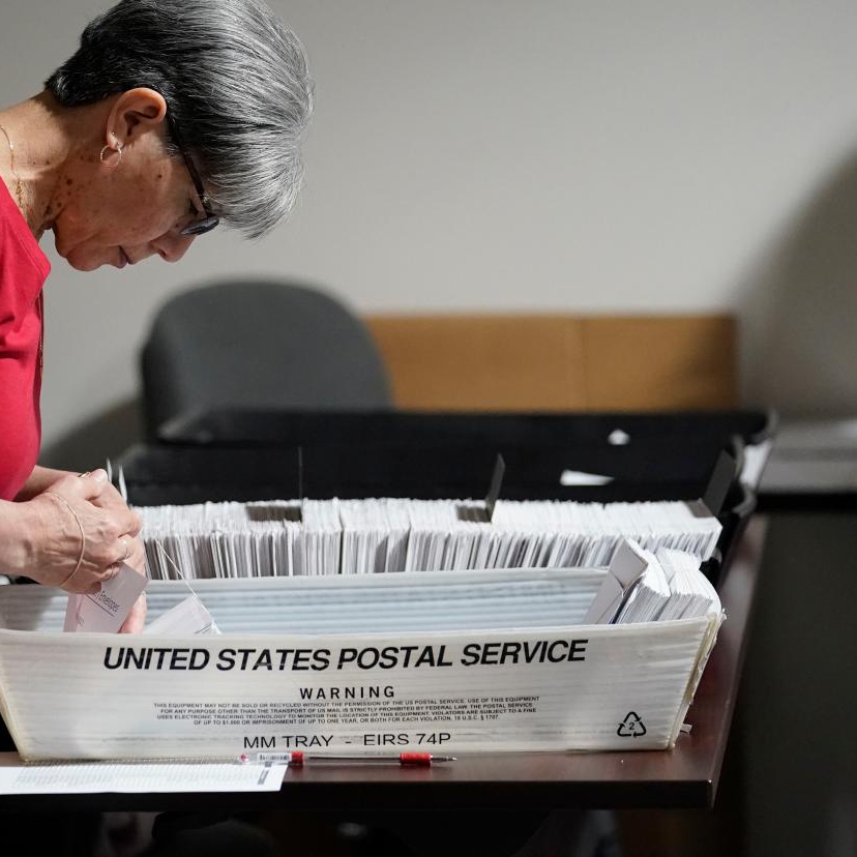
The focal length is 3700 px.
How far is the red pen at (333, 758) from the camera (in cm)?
272.7
